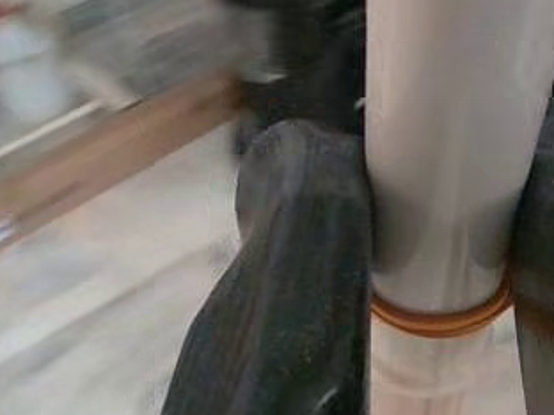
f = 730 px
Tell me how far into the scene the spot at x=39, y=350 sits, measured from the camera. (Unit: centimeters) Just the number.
110.7
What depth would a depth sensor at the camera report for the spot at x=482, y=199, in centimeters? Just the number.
8.3
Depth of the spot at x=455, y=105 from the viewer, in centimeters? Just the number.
7.2
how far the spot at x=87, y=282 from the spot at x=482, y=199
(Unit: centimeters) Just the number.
115.3
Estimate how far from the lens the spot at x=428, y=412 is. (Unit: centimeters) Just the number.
12.4
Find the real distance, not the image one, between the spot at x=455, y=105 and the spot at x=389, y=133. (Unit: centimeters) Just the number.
0.9
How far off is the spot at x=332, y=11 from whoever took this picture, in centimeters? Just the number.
98.2
